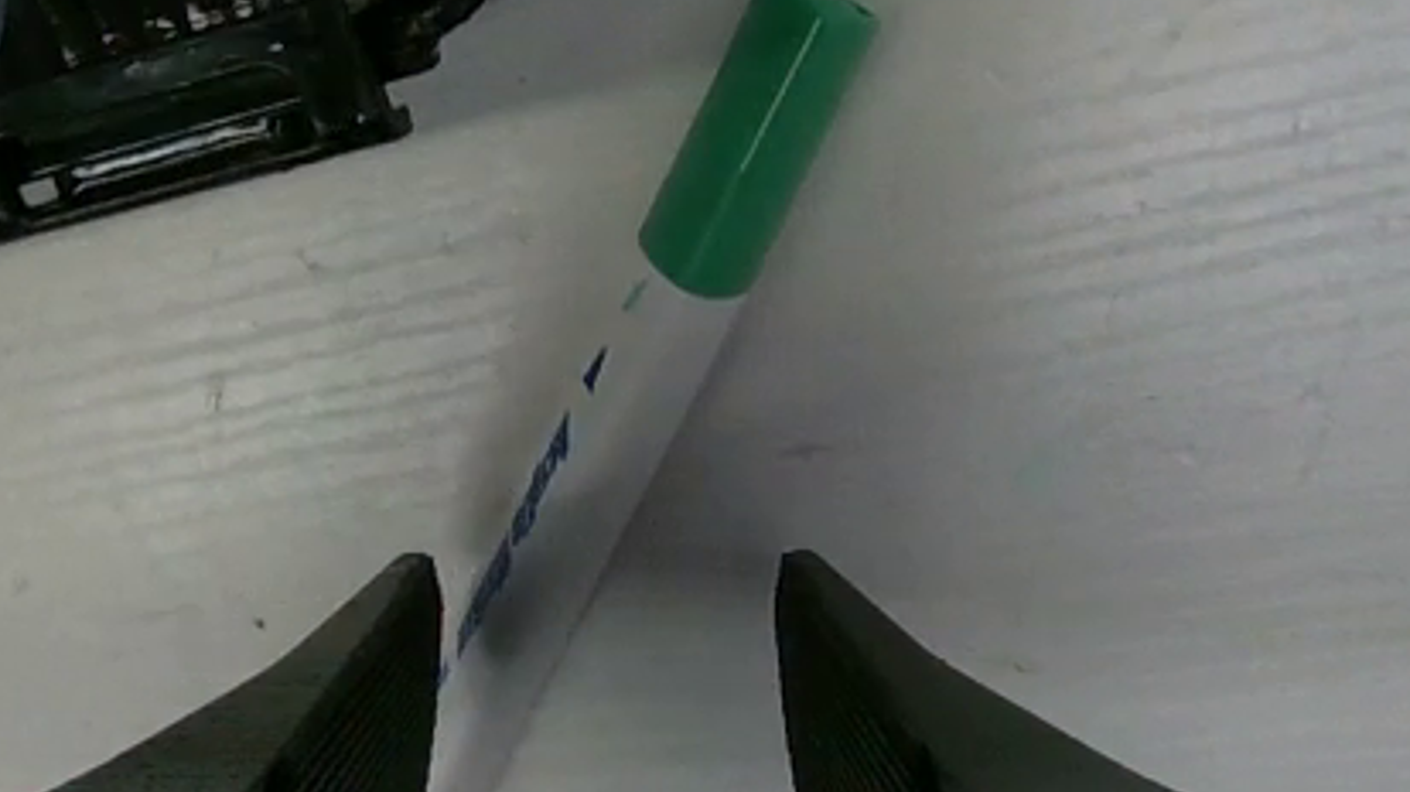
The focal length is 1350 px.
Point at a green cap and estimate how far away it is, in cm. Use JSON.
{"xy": [804, 39], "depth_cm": 12.4}
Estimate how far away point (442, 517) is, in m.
0.158
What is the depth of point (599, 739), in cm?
16.8
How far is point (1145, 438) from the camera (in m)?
0.142
